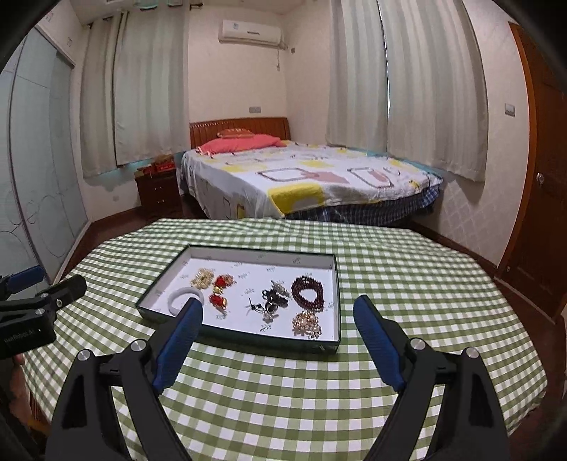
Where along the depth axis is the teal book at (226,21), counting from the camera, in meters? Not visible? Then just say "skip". skip
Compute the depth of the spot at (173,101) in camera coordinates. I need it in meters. Somewhere near 1.828 m.
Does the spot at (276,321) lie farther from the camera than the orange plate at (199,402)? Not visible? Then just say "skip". skip
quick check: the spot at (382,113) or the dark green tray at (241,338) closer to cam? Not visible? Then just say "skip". Pretty sure it's the dark green tray at (241,338).
